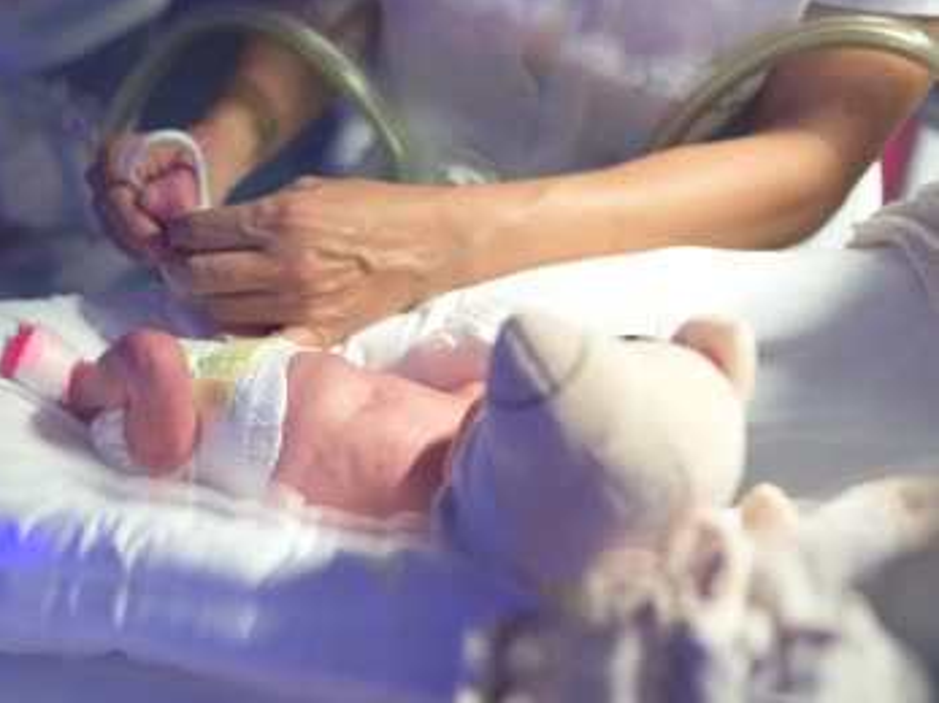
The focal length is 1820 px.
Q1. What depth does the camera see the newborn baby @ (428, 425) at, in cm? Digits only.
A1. 85.2

